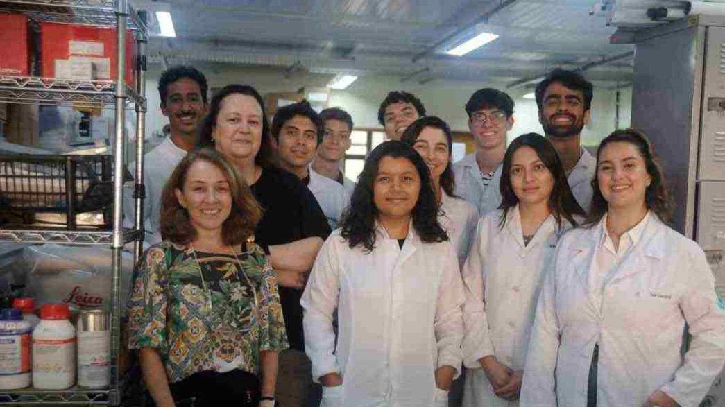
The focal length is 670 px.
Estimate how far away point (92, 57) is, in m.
2.092
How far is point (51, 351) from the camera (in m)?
2.043
